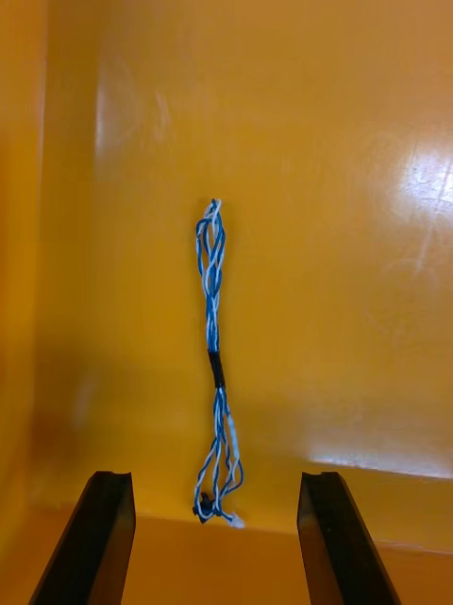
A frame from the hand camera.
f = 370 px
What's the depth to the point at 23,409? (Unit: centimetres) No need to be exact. The point at 23,409 sits about 16 cm away.
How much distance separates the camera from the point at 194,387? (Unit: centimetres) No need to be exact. About 17 cm from the camera.
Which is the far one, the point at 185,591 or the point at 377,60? The point at 185,591 is deeper.
